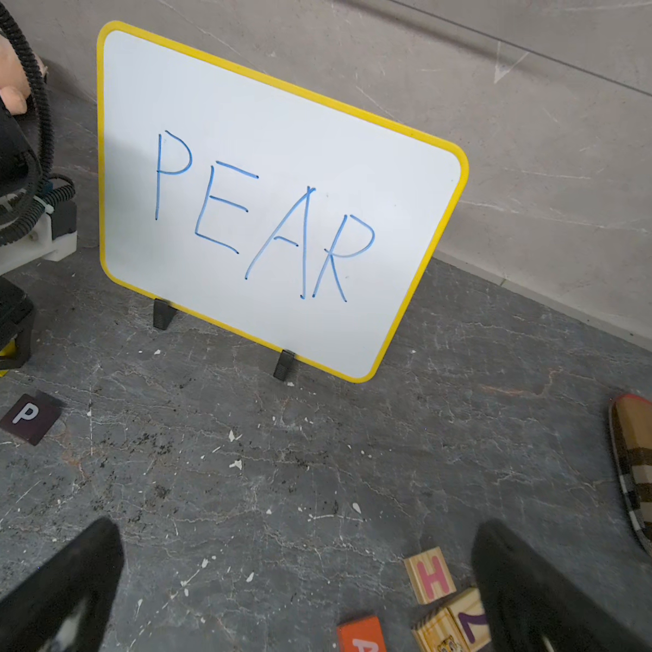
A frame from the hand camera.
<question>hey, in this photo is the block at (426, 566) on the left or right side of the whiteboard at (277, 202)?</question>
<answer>Right.</answer>
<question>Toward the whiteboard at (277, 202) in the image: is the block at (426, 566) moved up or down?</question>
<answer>Up.</answer>
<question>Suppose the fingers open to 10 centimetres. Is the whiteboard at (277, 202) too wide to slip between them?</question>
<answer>Yes.</answer>
